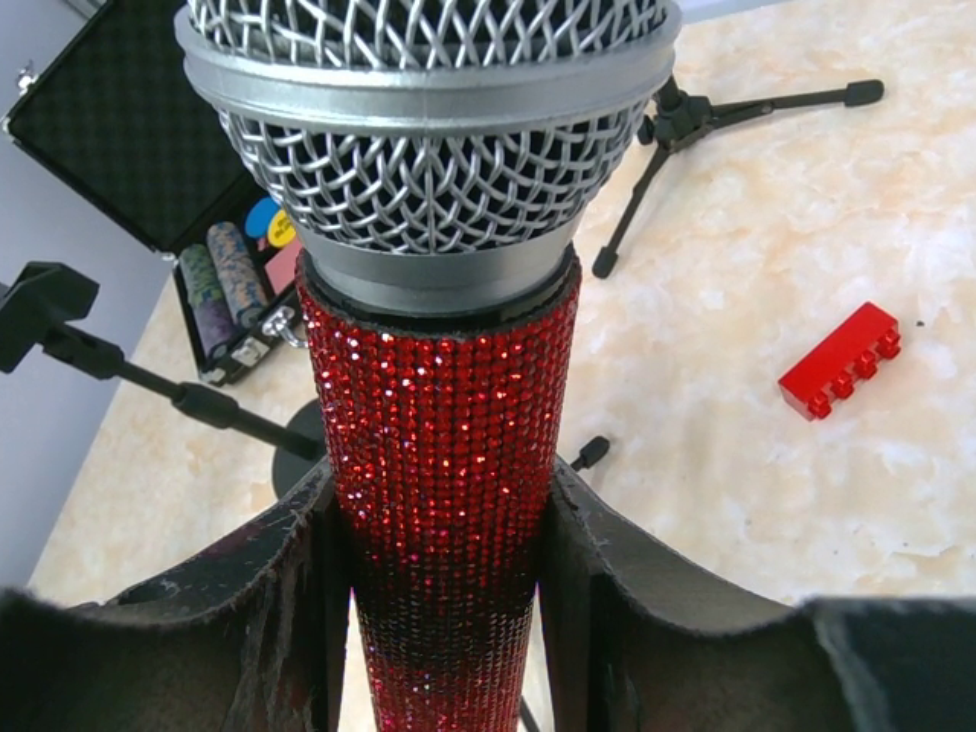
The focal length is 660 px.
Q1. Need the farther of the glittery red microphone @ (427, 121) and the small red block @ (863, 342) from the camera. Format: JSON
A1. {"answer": "small red block"}

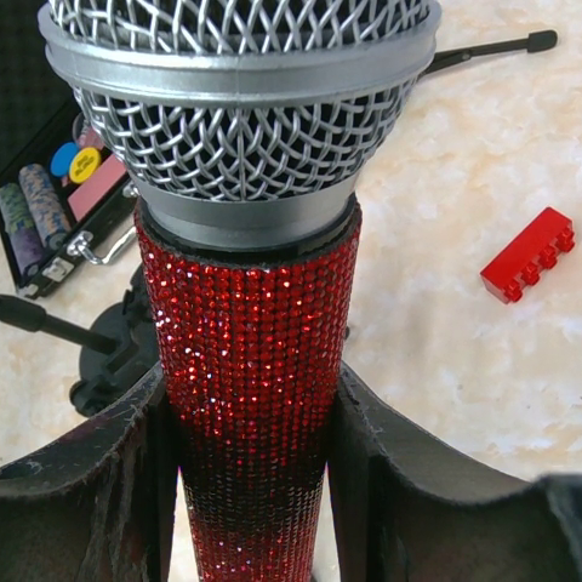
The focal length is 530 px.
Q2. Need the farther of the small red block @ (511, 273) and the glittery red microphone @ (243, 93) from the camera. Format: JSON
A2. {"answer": "small red block"}

